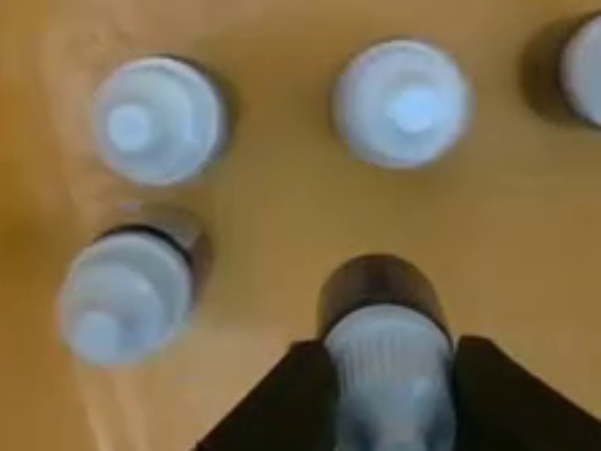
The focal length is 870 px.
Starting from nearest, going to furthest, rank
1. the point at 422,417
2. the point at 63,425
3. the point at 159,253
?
the point at 422,417
the point at 159,253
the point at 63,425

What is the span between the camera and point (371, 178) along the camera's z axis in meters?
0.15

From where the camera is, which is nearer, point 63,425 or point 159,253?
point 159,253

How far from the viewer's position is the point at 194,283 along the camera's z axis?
0.14 meters

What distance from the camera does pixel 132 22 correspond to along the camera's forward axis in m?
0.15

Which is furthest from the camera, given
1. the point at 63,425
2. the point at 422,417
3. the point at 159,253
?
the point at 63,425

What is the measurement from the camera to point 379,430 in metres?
0.09

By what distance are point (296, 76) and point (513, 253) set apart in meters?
0.05

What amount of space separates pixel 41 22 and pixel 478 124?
0.252ft

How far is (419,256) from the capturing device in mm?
156

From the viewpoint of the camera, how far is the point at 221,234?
0.15 m

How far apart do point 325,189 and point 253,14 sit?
0.03 m

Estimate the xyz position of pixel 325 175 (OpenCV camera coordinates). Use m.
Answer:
(0.005, -0.009, 0.153)

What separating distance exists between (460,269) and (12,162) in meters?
0.08

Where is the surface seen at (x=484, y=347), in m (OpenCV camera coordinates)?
(0.021, 0.014, 0.100)

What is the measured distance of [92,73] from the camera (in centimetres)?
14.9

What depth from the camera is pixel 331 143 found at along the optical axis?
15.2cm

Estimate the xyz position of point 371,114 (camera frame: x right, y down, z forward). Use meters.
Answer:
(0.010, -0.015, 0.118)

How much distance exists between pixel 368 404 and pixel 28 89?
85mm

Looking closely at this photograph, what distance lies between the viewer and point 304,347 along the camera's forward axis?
0.10 metres

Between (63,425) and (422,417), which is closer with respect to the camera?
(422,417)

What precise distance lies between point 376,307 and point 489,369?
16 millimetres
